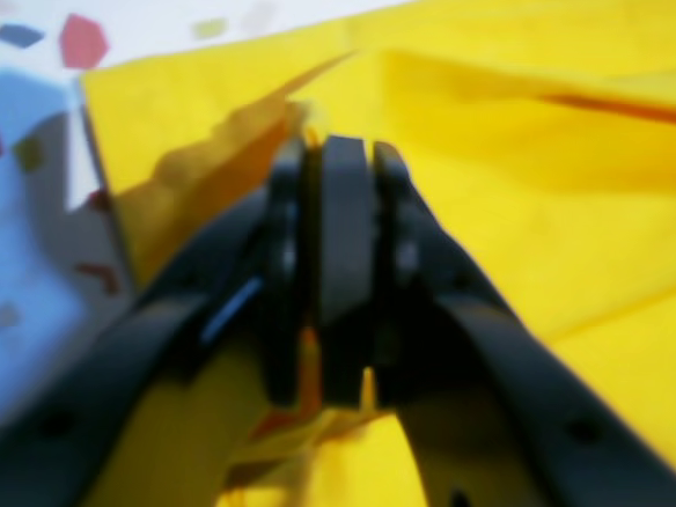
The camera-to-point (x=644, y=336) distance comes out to 0.172 m.
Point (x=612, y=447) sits 0.064 m from the camera.
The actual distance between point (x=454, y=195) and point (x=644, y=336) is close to 0.066 m.
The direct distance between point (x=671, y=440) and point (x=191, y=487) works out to 0.140 m.
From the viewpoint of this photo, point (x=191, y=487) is 0.085 m away.
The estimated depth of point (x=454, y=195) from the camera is 0.160 m.
